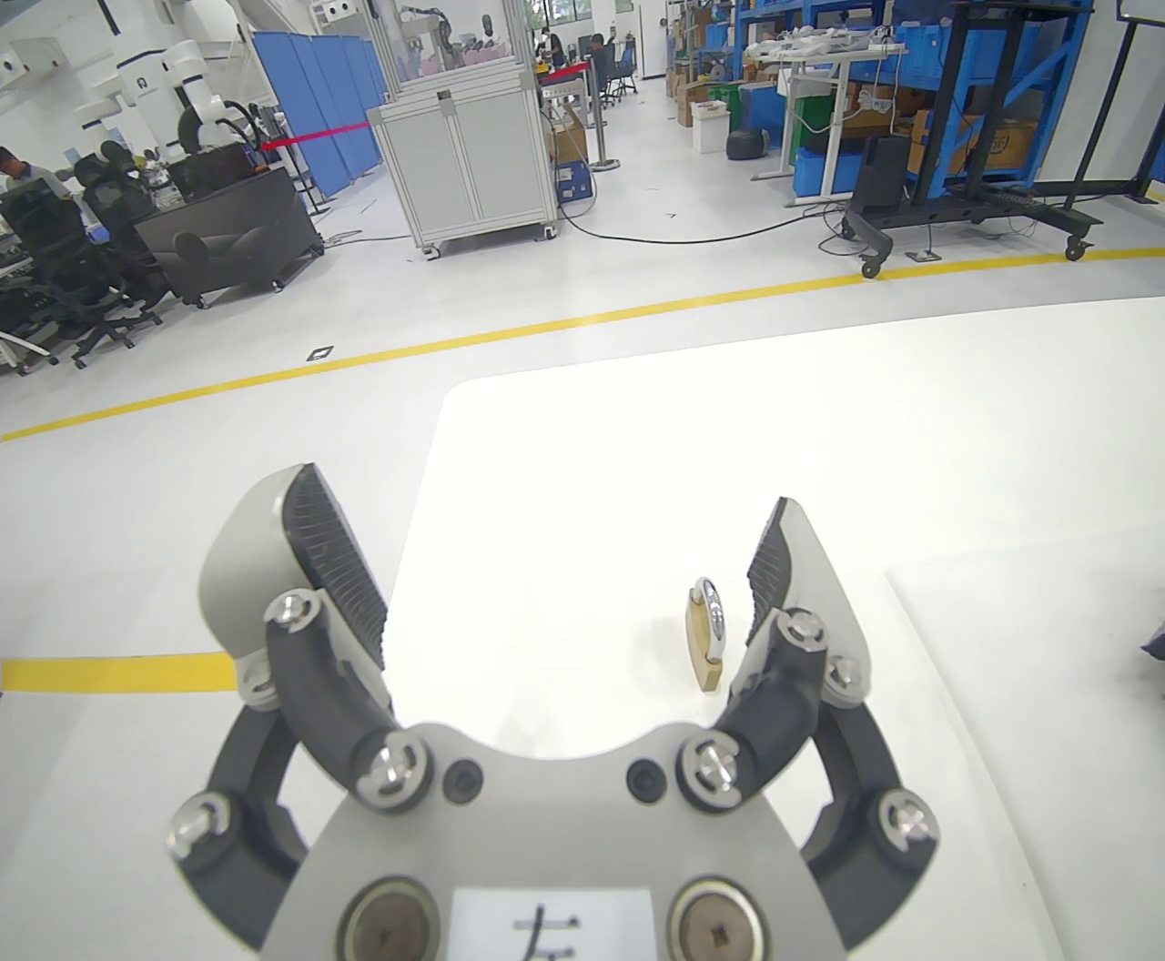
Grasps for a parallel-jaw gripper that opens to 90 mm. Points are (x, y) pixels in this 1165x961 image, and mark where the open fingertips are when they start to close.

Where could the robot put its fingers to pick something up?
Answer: [[674, 639], [737, 632]]

